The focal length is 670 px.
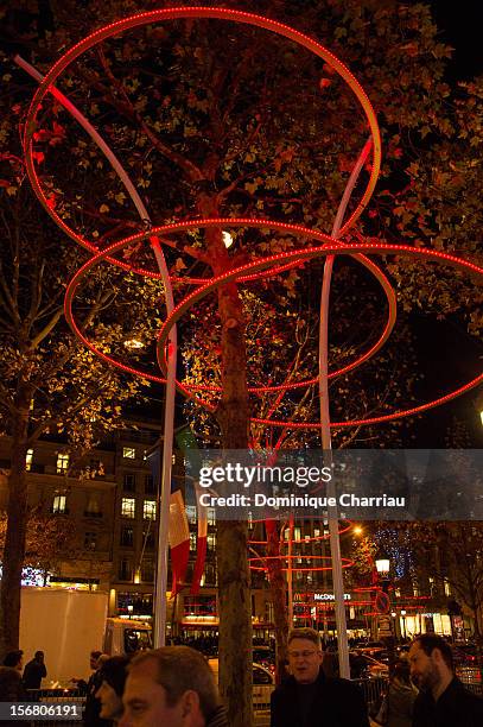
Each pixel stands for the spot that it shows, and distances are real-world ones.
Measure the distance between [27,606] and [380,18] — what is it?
1800 cm

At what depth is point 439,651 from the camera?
4375mm

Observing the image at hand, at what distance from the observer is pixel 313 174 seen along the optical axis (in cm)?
1246

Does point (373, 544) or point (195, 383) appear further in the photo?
point (373, 544)

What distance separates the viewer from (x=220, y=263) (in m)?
10.8

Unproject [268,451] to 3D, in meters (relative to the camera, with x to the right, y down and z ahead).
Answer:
(0.91, 2.96, 22.39)

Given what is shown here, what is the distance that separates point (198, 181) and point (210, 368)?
1225cm

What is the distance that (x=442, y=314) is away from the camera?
14766mm

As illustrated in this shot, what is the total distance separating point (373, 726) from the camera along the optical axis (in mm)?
16078

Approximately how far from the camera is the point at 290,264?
11.1m

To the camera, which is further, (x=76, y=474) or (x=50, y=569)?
(x=76, y=474)

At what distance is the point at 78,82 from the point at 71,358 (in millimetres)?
8617

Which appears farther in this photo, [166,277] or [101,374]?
[101,374]

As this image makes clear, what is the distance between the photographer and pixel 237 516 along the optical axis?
363 inches

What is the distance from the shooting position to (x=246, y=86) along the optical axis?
39.2 feet

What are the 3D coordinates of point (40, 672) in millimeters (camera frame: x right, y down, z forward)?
(-5001, 7708, 16703)

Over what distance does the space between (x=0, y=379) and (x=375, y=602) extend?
13518 millimetres

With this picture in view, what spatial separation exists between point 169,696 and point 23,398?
54.1 feet

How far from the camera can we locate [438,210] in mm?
12562

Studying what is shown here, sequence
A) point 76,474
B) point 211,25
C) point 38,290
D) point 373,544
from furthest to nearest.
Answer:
point 76,474
point 373,544
point 38,290
point 211,25

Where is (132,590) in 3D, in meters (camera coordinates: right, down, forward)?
(-11.55, 24.05, 70.88)

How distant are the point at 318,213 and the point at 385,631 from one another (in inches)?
616

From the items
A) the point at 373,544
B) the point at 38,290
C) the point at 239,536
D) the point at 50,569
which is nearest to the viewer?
the point at 239,536
